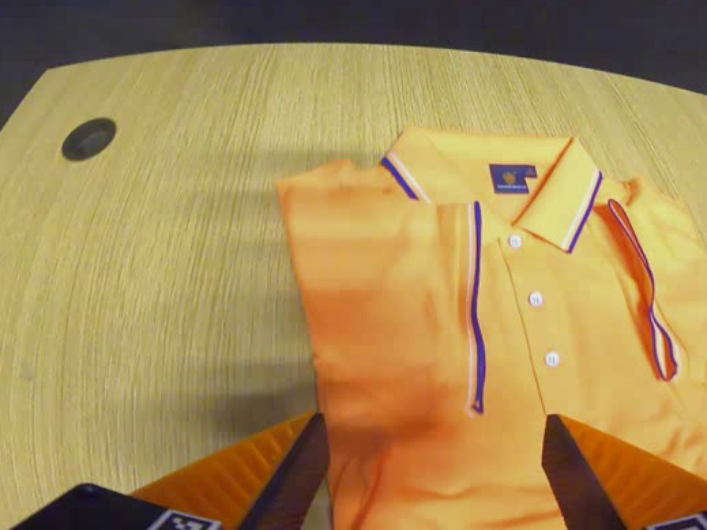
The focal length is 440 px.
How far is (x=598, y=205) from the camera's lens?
0.30 meters

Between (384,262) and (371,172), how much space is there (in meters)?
0.08

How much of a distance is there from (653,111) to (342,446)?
0.49m

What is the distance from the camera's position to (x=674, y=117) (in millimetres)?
378

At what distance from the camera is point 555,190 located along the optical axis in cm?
30.0

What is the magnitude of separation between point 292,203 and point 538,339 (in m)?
0.19

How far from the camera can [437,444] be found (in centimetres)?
21.9

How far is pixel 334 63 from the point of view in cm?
38.7

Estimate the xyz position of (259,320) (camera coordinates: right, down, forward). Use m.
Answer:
(-0.058, 0.039, 0.261)

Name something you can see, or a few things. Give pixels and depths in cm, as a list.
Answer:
- shirt (506,386): 23.4 cm
- table (111,290): 26.8 cm

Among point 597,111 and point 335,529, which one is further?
point 597,111

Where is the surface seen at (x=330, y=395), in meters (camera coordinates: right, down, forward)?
(-0.015, 0.082, 0.233)

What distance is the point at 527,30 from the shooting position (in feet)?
1.20

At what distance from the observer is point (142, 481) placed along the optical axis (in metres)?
0.21

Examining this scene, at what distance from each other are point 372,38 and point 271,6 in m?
0.11

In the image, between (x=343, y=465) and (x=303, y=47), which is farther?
(x=303, y=47)

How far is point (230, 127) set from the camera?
0.34 meters

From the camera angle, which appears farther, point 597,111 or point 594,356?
point 597,111
